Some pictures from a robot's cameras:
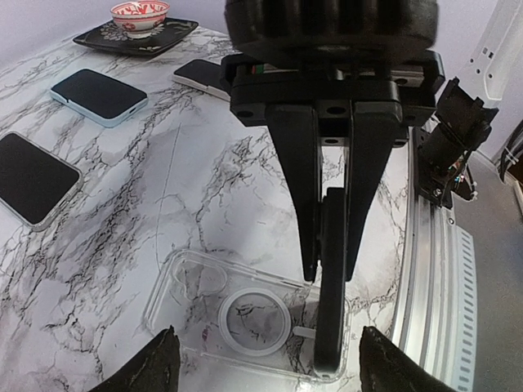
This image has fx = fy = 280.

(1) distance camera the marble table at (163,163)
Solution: 26.8 centimeters
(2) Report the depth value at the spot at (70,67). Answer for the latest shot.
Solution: 34.2 centimeters
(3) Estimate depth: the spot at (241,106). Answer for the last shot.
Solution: 10.9 centimeters
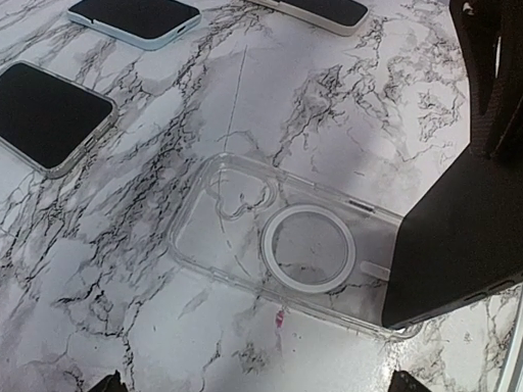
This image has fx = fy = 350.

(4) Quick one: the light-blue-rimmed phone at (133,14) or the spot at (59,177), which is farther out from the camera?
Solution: the light-blue-rimmed phone at (133,14)
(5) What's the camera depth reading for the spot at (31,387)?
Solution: 13.8 centimeters
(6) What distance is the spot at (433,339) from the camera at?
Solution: 17.4 centimeters
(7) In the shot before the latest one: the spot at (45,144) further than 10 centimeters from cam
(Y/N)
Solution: Y
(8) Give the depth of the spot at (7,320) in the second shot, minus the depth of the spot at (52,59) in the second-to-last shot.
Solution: -19.6 centimeters
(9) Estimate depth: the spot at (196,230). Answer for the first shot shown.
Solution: 23.2 centimeters
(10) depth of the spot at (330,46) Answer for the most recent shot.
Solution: 30.9 centimeters
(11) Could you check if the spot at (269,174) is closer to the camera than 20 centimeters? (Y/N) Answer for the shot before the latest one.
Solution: N
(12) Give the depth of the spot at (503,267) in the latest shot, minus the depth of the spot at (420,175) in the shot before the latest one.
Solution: -27.2 centimeters
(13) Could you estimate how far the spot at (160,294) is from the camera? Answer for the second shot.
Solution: 17.6 centimeters
